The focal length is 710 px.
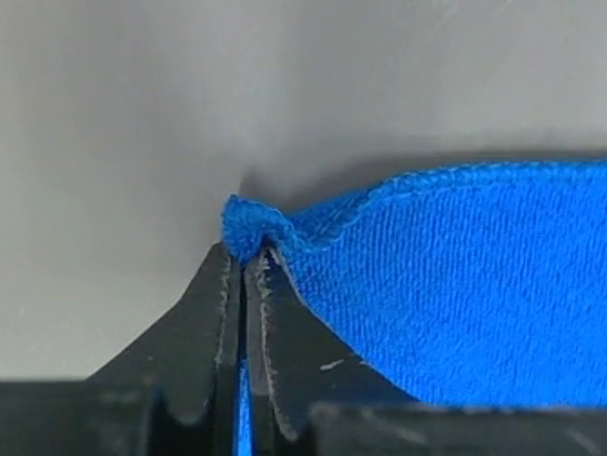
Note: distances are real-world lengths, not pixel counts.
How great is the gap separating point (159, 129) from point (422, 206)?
0.056m

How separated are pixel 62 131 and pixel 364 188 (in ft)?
0.204

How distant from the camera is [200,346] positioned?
9.3 centimetres

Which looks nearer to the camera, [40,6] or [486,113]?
[40,6]

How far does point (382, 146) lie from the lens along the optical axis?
14.6 centimetres

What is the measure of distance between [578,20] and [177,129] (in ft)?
0.268

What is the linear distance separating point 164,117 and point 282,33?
0.092 ft

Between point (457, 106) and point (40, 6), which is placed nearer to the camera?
point (40, 6)

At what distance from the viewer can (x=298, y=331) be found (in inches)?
3.93

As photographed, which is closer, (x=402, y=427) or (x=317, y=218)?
(x=402, y=427)

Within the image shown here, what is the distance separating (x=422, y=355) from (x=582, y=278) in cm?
3.9

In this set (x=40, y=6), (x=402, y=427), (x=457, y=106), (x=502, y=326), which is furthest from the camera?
(x=502, y=326)

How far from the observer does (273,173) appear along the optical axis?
0.476 feet

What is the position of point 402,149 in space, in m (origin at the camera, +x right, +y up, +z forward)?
(0.020, 0.016, 0.147)

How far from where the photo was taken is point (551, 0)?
0.453ft

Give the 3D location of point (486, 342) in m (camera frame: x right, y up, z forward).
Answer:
(0.041, -0.026, 0.167)

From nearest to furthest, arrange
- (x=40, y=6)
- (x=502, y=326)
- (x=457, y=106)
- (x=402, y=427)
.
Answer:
1. (x=402, y=427)
2. (x=40, y=6)
3. (x=457, y=106)
4. (x=502, y=326)

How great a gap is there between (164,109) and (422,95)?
0.051 m

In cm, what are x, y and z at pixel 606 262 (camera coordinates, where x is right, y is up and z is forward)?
(6.5, -0.7, 16.1)

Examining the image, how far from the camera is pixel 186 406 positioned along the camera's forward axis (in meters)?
0.072

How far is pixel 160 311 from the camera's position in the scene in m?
0.156

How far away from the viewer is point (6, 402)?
0.110ft

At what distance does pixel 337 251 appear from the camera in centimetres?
15.1
